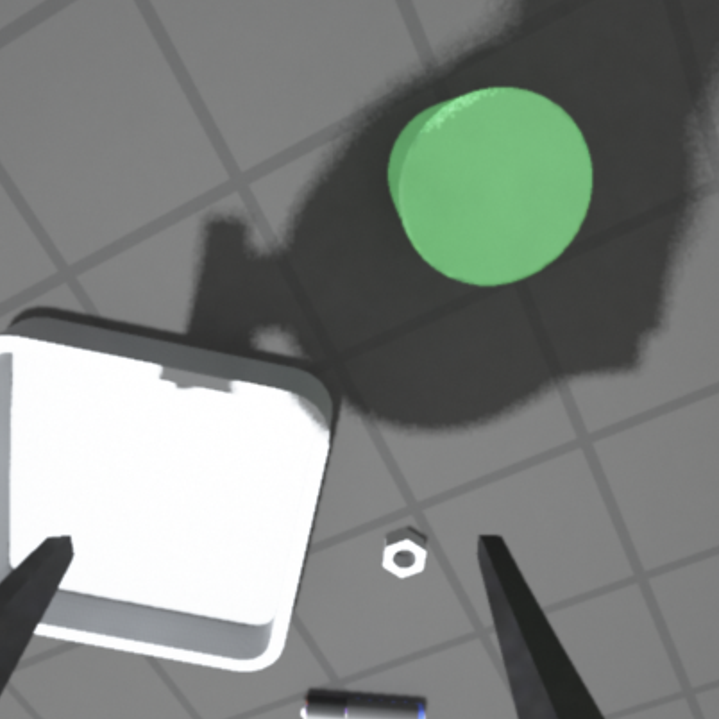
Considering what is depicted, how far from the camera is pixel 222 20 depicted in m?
0.152

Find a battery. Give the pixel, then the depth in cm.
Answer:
(363, 716), 22.3 cm

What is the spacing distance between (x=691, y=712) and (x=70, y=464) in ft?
0.792

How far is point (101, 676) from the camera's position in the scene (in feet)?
0.754

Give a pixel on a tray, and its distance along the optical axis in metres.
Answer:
[145, 487], 0.196 metres

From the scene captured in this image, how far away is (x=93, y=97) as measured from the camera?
0.158 metres

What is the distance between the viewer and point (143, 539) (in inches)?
8.02

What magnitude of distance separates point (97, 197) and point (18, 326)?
0.141ft

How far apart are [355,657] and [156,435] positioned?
4.39 inches

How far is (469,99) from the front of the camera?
0.108m

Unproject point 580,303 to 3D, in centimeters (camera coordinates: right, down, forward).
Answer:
(6.3, -1.6, 17.7)

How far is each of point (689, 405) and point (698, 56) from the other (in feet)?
0.318

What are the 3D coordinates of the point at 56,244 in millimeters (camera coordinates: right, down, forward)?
(-87, -33, 172)

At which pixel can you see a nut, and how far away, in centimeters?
(408, 560), 20.6 centimeters

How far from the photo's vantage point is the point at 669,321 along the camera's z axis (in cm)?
17.9

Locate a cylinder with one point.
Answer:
(490, 185)

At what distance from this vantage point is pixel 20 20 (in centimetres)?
15.2

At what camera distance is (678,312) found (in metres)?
0.178
